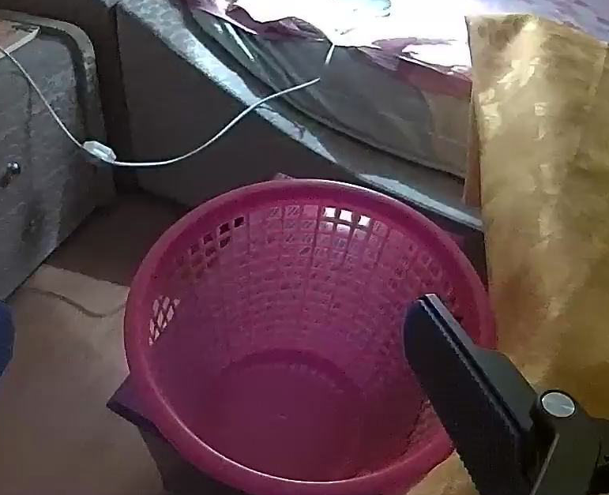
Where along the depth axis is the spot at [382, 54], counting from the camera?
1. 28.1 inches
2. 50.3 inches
1
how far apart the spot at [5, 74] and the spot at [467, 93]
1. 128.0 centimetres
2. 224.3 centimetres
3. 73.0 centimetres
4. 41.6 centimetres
3
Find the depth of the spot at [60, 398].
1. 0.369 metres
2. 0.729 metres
2
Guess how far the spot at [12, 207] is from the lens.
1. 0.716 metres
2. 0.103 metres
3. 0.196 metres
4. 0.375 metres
1
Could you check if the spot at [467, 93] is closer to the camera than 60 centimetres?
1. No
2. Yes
1
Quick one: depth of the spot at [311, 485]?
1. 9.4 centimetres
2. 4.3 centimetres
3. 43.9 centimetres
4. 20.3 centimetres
4
